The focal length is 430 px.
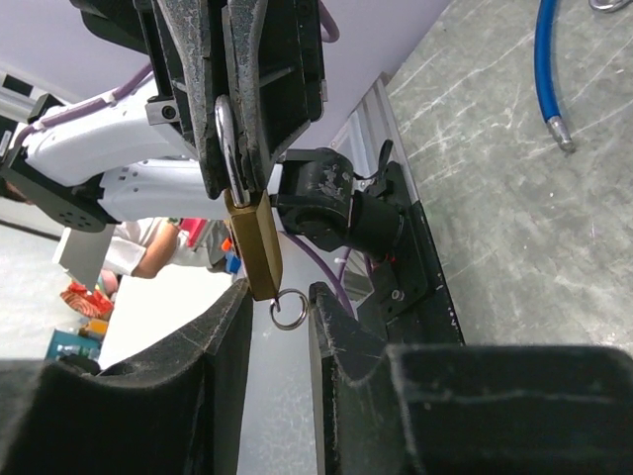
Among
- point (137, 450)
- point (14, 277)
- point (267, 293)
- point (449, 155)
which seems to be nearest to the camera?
point (137, 450)

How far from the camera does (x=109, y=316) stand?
8.585ft

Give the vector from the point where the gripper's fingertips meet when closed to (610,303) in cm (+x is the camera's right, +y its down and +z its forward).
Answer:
(19.6, 2.3, 12.5)

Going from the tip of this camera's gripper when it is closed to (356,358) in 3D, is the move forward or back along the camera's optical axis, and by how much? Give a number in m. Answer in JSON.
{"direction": "back", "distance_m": 0.072}

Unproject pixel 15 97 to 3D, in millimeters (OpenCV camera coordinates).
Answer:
(-459, -213, 629)

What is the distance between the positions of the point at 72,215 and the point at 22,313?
8.706ft

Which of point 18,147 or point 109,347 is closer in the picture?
point 18,147

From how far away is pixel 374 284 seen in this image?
19.19 inches

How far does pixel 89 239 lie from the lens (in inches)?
33.84

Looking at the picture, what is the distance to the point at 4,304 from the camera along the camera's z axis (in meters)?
2.521

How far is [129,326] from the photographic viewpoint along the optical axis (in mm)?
2499

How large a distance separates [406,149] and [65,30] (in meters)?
0.525

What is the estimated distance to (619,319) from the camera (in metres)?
0.266

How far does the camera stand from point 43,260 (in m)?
2.818

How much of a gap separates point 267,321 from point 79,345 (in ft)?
7.058

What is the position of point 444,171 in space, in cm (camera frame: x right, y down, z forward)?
(13.5, -7.0, 46.0)

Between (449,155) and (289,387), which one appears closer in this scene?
(449,155)

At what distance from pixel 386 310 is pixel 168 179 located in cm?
26.1

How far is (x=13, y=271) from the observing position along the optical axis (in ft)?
8.794

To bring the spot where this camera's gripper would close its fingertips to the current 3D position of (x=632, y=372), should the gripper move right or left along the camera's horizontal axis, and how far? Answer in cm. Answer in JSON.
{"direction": "right", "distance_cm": 3.7}

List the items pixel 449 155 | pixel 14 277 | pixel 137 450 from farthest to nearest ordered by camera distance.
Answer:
pixel 14 277 → pixel 449 155 → pixel 137 450

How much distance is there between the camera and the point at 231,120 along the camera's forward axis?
0.113 meters

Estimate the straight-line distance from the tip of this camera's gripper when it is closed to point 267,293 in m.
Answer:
0.016

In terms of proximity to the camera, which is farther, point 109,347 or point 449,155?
point 109,347

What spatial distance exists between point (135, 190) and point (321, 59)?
1.028 ft

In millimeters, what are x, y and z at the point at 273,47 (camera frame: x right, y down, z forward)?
(-17, -73, 164)

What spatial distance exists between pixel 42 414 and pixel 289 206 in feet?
1.219
